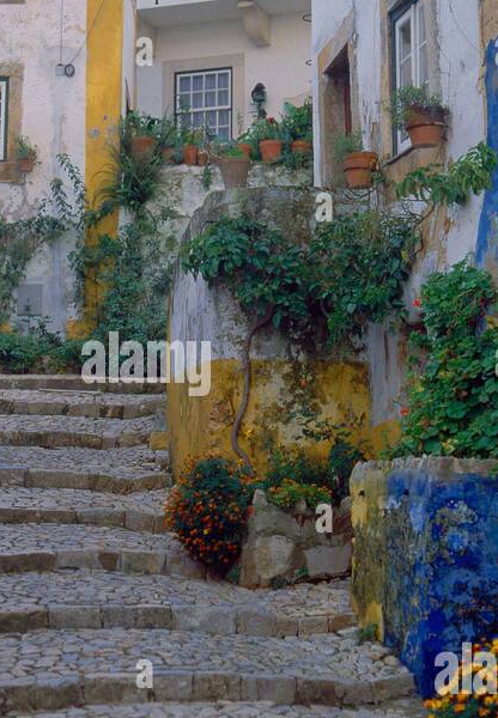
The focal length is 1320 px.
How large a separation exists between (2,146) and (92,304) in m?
2.66

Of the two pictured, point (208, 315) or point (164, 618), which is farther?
point (208, 315)

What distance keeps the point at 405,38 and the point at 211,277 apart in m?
2.47

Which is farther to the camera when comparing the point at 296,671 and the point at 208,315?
the point at 208,315

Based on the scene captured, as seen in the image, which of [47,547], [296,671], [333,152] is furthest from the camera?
[333,152]

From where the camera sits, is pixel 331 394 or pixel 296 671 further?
pixel 331 394

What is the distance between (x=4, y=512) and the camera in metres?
9.99

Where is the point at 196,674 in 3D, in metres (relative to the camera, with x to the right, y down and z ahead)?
(-0.28, 1.67, 6.92)

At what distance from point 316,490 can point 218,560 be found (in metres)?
0.90

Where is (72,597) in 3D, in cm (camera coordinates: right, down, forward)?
(-112, 151, 821)

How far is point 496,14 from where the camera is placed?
8.53m

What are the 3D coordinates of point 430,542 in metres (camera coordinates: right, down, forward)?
(1.00, 1.02, 7.36)

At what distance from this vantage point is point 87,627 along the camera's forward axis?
787cm

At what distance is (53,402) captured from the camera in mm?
13610

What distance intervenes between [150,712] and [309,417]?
167 inches

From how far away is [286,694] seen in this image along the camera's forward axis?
6.99 m

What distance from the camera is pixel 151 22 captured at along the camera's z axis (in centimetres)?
2265

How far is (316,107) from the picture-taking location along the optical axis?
13413 mm

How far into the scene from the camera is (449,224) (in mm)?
9284

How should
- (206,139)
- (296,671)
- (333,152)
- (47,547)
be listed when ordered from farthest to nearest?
(206,139)
(333,152)
(47,547)
(296,671)

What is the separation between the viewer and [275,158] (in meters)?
15.8

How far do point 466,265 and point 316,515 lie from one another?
2204 millimetres

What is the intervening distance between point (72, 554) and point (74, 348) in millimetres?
7819
